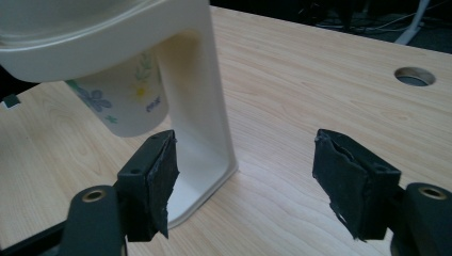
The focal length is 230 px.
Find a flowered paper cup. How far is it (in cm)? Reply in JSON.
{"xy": [122, 92], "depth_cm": 14.6}
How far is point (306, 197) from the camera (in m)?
0.231
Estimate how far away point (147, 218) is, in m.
0.069
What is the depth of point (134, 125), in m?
0.169
